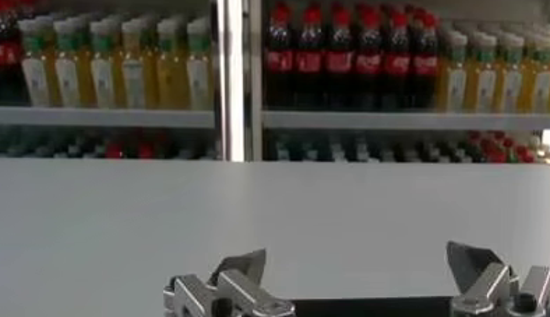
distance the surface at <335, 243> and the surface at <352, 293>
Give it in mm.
~75 mm
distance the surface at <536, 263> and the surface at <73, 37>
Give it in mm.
~1079 mm
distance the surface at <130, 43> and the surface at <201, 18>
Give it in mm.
~174 mm
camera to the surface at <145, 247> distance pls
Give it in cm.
~42.8 cm
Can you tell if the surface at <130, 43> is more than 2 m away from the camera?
no
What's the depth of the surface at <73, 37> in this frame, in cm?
~113.0 cm
